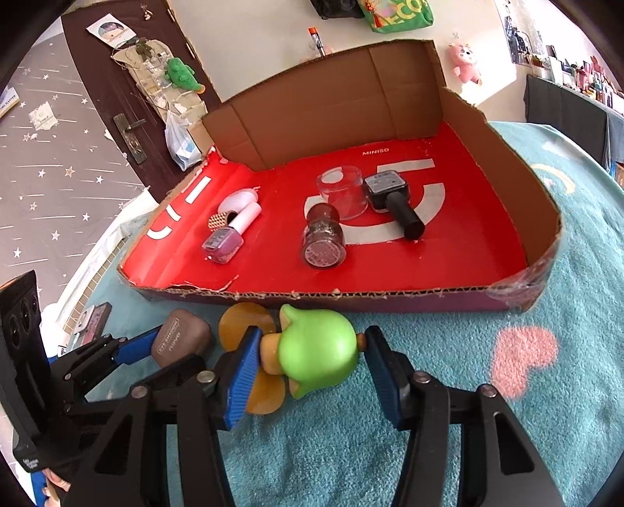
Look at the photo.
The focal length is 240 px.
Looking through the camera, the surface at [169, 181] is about 87.4 centimetres away.
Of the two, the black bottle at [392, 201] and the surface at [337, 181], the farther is the surface at [337, 181].
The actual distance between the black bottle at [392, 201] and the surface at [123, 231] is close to 84.8 centimetres.
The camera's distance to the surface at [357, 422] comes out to 10.1 centimetres.
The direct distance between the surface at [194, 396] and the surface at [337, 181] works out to 24.4 centimetres.
